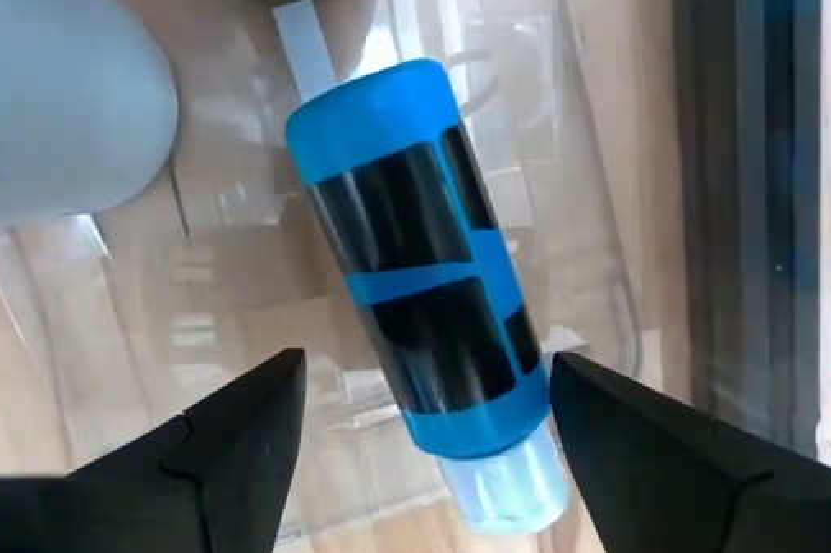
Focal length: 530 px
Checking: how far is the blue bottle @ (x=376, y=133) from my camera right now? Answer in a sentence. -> The depth at the blue bottle @ (x=376, y=133) is 85 millimetres.
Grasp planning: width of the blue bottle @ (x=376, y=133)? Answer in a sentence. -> Measured across, the blue bottle @ (x=376, y=133) comes to 28 millimetres.
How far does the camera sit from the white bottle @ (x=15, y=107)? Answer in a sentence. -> The distance from the camera to the white bottle @ (x=15, y=107) is 69 millimetres.
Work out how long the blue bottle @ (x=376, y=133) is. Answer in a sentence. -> The actual length of the blue bottle @ (x=376, y=133) is close to 87 millimetres.
